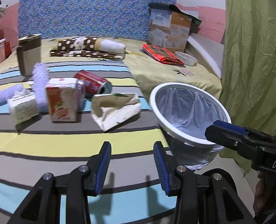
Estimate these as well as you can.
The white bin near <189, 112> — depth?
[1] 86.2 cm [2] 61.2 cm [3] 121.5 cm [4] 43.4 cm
[4] 43.4 cm
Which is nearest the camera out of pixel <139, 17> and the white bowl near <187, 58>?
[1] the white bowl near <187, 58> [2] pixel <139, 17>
[1] the white bowl near <187, 58>
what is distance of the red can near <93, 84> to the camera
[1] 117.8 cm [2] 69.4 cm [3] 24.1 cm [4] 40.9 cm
[3] 24.1 cm
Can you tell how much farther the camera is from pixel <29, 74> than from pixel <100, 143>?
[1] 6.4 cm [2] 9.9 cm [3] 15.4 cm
[2] 9.9 cm
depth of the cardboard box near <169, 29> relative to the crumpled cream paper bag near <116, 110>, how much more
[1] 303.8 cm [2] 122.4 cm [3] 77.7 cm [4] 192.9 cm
[3] 77.7 cm
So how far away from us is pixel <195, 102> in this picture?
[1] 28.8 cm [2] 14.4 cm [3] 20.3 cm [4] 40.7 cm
[4] 40.7 cm
